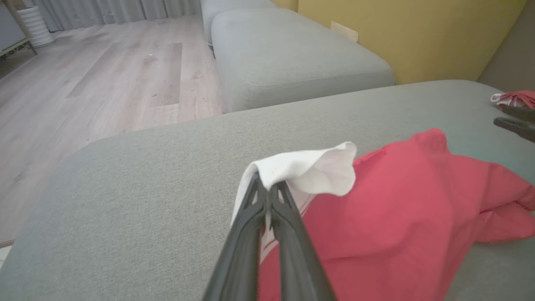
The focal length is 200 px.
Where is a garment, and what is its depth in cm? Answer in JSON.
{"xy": [433, 201], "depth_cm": 19.4}
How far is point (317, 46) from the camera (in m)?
0.74
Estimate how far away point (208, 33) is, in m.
1.54
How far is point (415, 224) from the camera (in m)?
0.19
